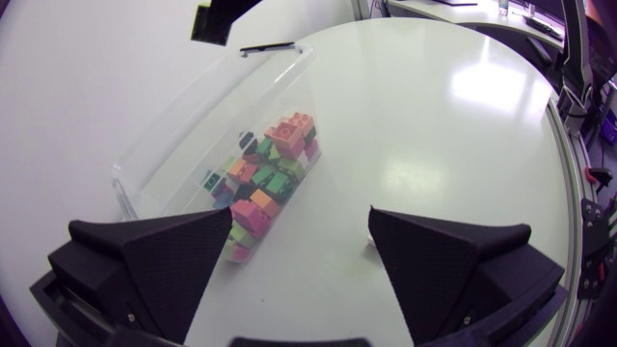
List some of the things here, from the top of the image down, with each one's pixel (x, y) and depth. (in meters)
- colorful toy building block: [305, 121]; 0.299 m
- clear plastic bin: [243, 135]; 0.184 m
- colorful toy building block: [286, 136]; 0.268 m
- colorful toy building block: [311, 148]; 0.339 m
- colorful toy building block: [262, 150]; 0.237 m
- colorful toy building block: [293, 152]; 0.295 m
- colorful toy building block: [274, 156]; 0.259 m
- colorful toy building block: [294, 169]; 0.313 m
- colorful toy building block: [250, 170]; 0.229 m
- colorful toy building block: [236, 171]; 0.209 m
- colorful toy building block: [263, 175]; 0.255 m
- colorful toy building block: [213, 178]; 0.185 m
- colorful toy building block: [280, 187]; 0.295 m
- colorful toy building block: [244, 192]; 0.231 m
- colorful toy building block: [260, 199]; 0.265 m
- colorful toy building block: [246, 213]; 0.247 m
- colorful toy building block: [237, 232]; 0.243 m

